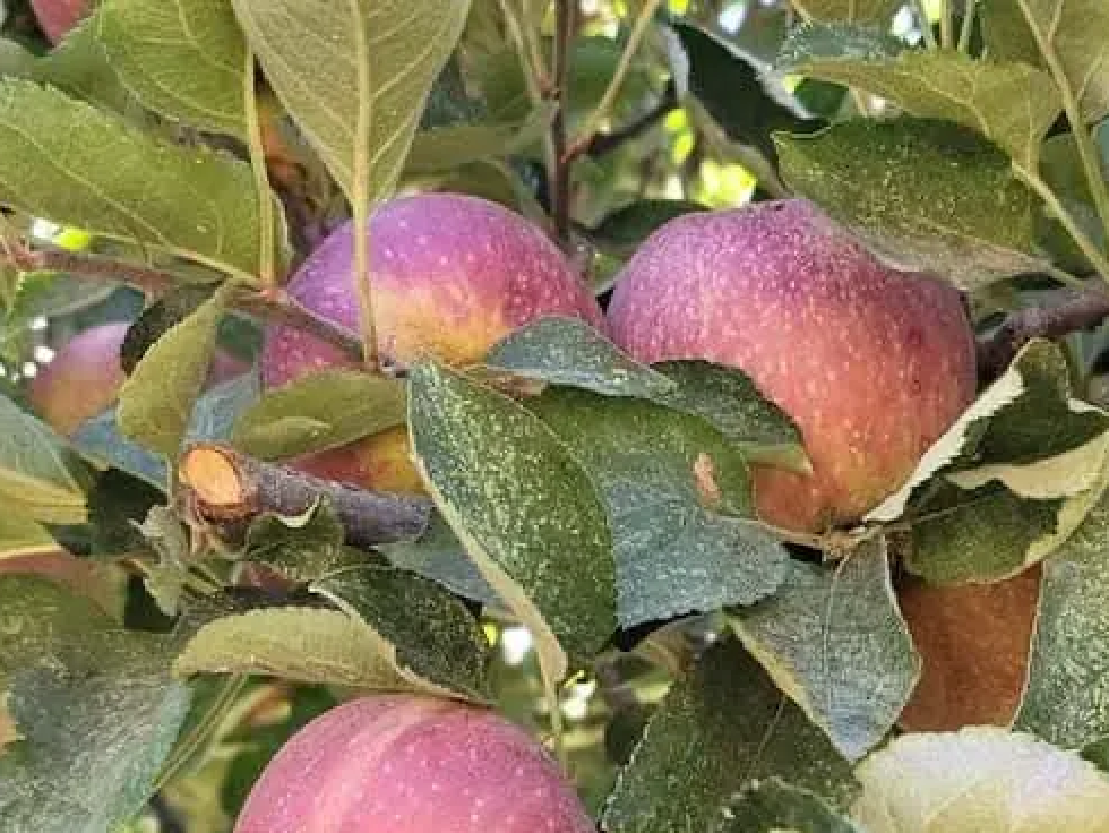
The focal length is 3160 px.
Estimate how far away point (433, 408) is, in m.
0.55
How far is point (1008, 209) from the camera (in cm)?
61.8
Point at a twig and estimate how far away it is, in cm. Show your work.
Pixel: (290, 494)
Edge pixels: (179, 474), (426, 524)
Size in the image = √((426 - 179)² + (524 - 474)²) = 252 px
Actual size ≈ 4.6 cm
Distance from the camera = focal length × actual size / size in the image = 3160 × 4.6 / 252 = 57.7 cm
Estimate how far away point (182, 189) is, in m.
0.60
